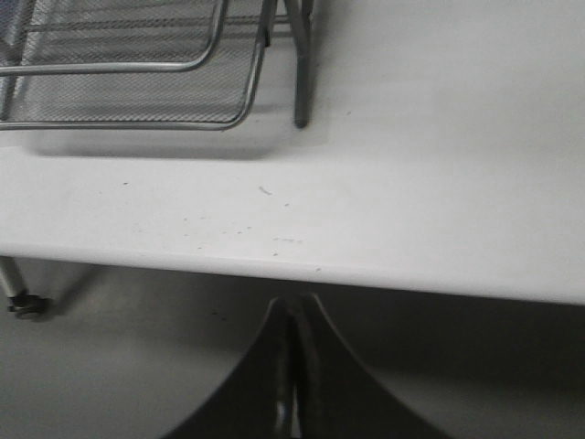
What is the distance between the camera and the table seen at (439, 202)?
29.8 cm, roughly.
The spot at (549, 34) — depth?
32.4 cm, roughly.
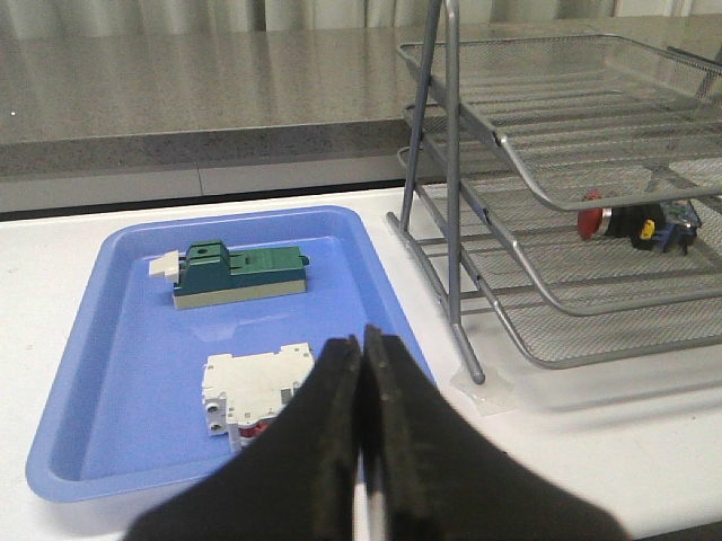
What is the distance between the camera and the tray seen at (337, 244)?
61.0 cm, roughly.
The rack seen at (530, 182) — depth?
34.9 cm, roughly.
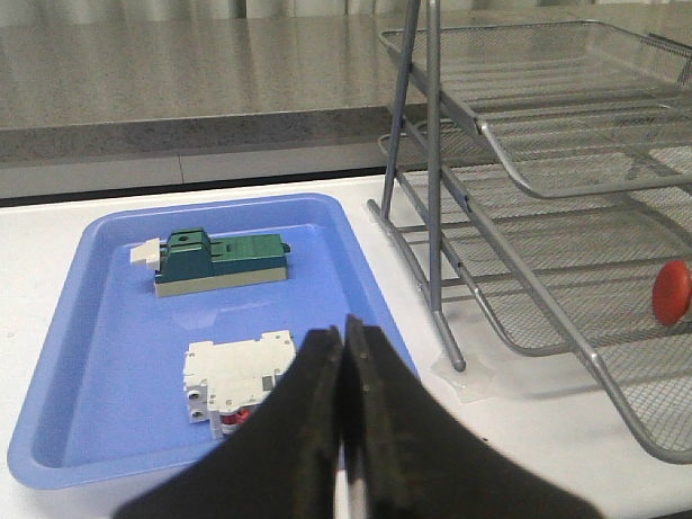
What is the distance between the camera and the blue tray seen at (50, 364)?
40.4 cm, roughly.
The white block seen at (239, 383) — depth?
37.6 cm, roughly.
